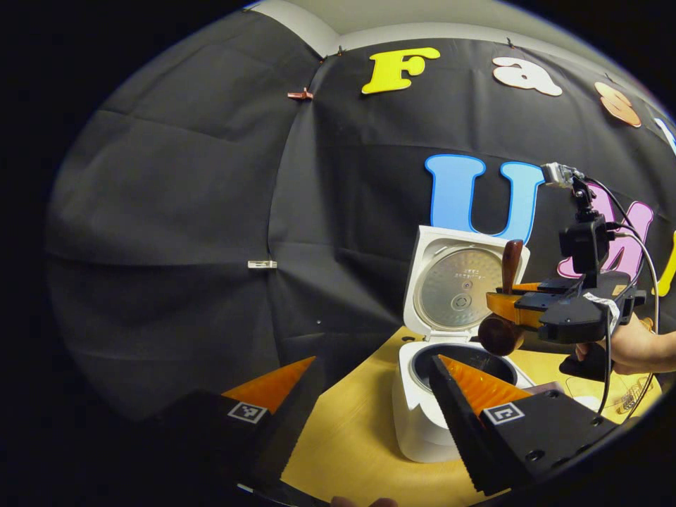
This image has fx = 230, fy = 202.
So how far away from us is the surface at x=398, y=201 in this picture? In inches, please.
Approximately 24 in.
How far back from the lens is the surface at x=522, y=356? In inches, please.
It's about 19 in away.
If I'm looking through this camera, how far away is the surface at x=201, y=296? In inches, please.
About 20 in.
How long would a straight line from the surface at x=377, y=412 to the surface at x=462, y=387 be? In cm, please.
It comes to 37 cm.
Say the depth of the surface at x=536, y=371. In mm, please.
384 mm.
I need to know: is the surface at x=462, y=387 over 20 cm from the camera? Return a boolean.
false
